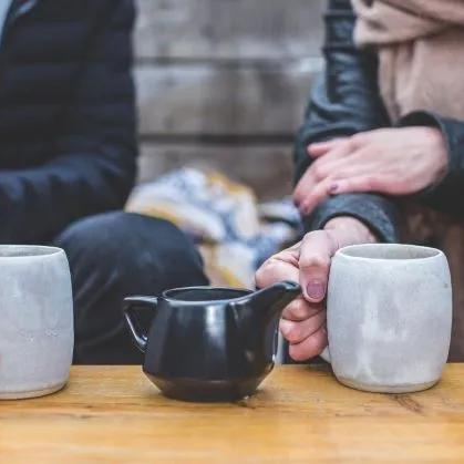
> Along the viewing direction, how far away is the black ceramic jug?
Approx. 112.0 cm
> Judging by the image, how wide do you think the gray ceramic mug at pixel (389,317) is?
Approx. 8.8 cm
> What would you say the width of the black ceramic jug is?
Approx. 9.2 cm
> How distant is the black ceramic jug at pixel (209,339) from the gray ceramic mug at pixel (389,317)?
Approx. 13.2 cm
